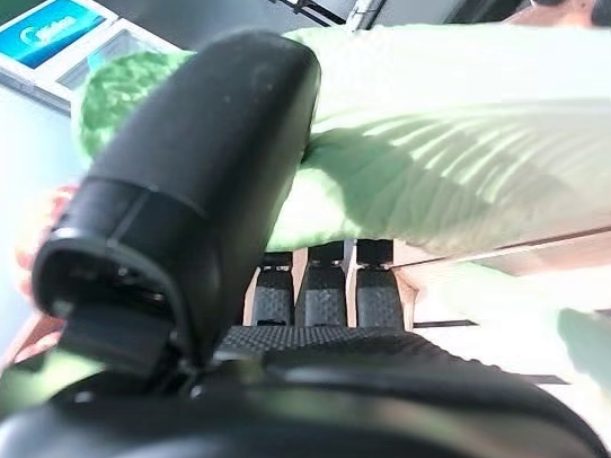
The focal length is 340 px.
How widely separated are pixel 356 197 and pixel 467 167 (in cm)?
3.8

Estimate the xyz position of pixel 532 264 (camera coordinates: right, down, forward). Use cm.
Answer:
(29.3, 4.7, 45.7)

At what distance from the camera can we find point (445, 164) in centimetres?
11.8

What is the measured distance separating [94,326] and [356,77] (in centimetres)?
11.9

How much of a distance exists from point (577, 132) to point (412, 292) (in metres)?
0.479

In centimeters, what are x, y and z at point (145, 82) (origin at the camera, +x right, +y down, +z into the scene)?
(-5.9, -5.3, 12.4)

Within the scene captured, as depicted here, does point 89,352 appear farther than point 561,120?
No

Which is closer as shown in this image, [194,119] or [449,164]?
[194,119]

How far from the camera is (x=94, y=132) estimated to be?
114 millimetres

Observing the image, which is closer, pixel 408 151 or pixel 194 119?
pixel 194 119

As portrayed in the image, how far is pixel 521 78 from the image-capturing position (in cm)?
11.9

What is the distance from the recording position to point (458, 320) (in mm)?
497

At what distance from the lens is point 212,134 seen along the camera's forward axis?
6.1 centimetres

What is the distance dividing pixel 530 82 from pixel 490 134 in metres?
0.024

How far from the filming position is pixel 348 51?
0.457 ft

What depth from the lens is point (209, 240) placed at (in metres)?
0.055

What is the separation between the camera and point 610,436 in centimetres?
33.9

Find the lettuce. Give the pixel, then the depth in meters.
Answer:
[468, 150], 0.117 meters
